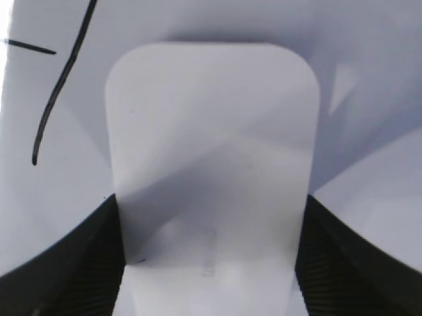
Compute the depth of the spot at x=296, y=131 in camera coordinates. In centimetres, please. 9.7 cm
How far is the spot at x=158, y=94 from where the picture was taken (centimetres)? 9.3 cm
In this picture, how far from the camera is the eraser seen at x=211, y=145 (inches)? 3.9 in
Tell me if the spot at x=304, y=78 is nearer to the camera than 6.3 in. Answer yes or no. yes
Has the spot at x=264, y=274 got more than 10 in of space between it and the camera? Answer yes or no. no
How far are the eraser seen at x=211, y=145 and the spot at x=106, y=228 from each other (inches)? 1.5 in
